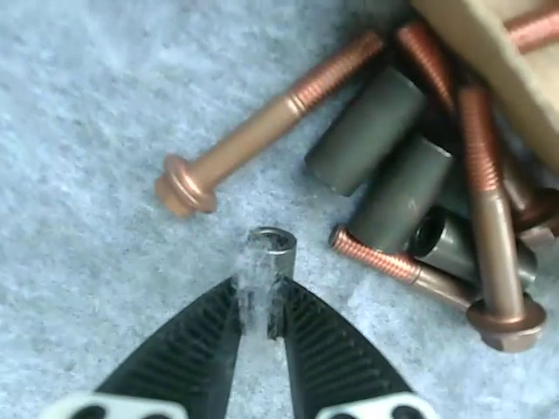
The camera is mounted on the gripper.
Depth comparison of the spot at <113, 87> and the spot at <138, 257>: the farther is the spot at <138, 257>.
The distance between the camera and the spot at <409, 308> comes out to 13.6 centimeters.
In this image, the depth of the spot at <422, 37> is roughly 9.6 centimeters.
